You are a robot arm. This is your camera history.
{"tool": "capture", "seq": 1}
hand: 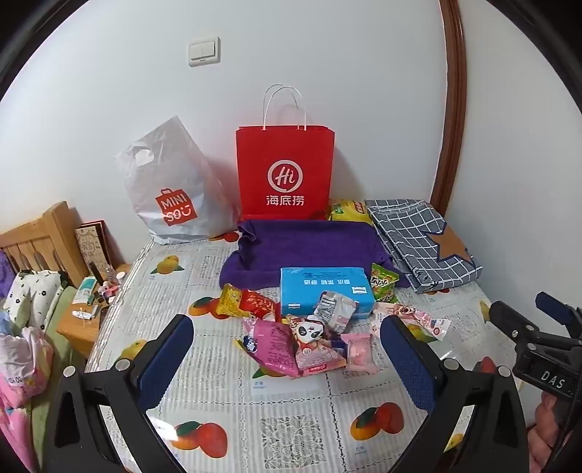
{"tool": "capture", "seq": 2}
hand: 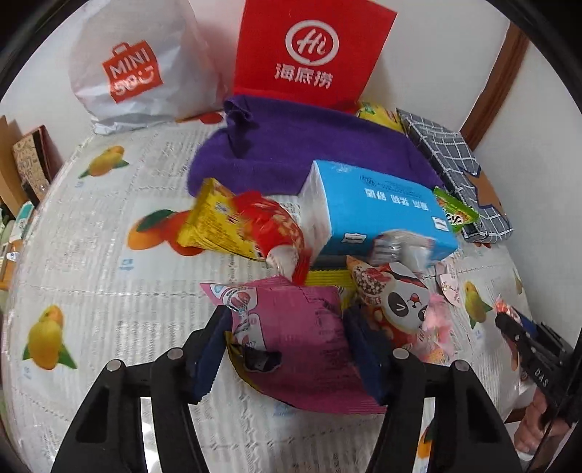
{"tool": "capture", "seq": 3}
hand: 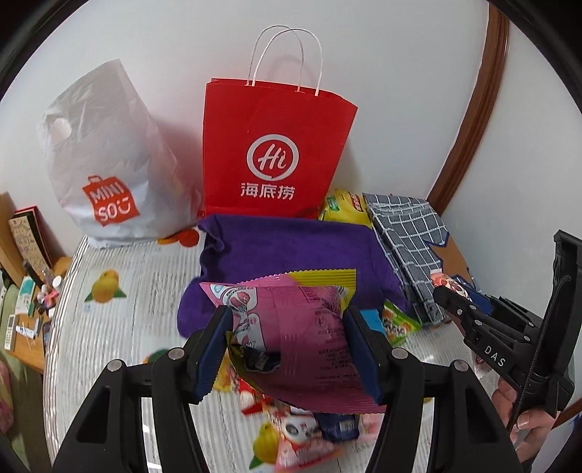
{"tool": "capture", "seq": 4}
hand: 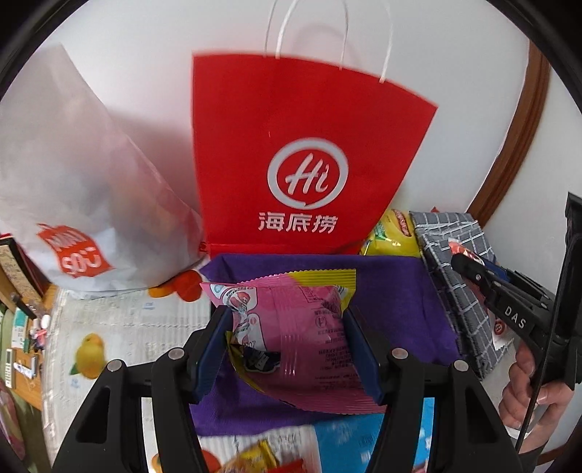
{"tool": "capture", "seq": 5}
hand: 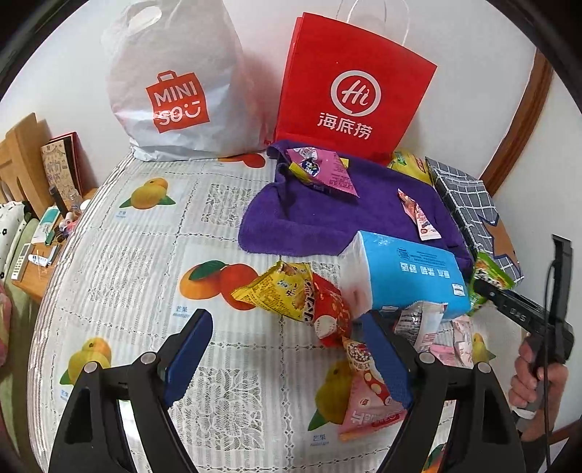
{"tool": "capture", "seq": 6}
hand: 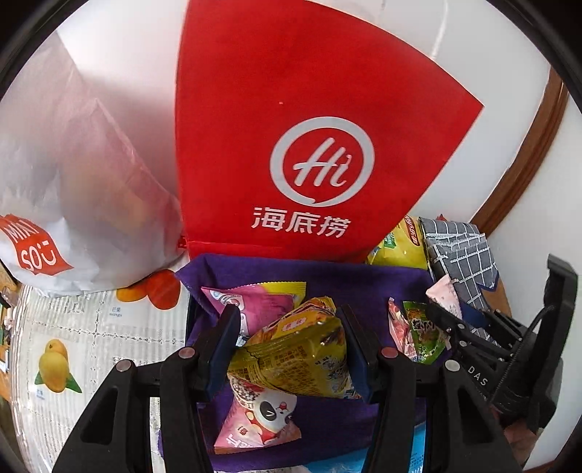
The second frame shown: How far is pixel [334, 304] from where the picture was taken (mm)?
113
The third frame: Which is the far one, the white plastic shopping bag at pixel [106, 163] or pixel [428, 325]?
pixel [428, 325]
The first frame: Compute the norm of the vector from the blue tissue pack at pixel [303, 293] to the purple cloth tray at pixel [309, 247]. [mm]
206
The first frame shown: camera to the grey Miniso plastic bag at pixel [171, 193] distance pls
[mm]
461
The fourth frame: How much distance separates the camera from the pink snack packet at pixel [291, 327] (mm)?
97
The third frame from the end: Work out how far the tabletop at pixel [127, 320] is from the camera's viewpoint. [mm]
230
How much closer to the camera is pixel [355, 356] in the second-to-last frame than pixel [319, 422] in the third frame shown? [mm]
47
